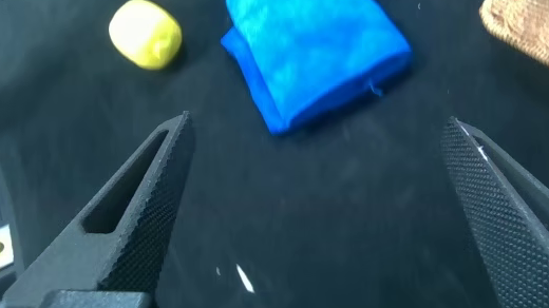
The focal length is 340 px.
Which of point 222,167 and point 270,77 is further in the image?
point 222,167

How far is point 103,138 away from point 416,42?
1.070 ft

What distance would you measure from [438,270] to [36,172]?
1.398 ft

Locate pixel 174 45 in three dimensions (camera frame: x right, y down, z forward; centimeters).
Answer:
(-10.3, -11.3, 35.9)

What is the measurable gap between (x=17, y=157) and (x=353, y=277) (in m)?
0.422

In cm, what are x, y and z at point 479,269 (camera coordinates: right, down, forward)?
(12.7, 7.2, 20.7)

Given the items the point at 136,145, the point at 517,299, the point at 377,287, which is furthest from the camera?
the point at 136,145

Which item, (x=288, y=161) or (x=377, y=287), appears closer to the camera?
(x=377, y=287)

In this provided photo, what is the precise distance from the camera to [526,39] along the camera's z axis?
0.744ft

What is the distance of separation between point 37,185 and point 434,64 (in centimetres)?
42.7

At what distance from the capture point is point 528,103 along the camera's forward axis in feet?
0.736

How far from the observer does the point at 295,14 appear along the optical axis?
0.284 meters

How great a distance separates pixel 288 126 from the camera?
26.7 cm

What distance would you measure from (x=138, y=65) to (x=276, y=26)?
7.48 inches

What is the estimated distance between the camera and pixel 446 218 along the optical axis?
22.2cm

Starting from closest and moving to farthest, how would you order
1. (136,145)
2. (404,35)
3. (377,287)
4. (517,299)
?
(517,299) → (377,287) → (404,35) → (136,145)

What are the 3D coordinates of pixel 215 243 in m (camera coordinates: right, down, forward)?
(-0.047, 0.072, 0.283)

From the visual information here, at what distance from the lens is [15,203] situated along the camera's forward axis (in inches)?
15.86

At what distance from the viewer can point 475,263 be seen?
0.684 feet

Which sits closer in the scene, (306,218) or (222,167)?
(306,218)

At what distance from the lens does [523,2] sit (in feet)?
0.681

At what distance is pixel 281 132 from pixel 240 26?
0.341ft

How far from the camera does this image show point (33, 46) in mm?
501
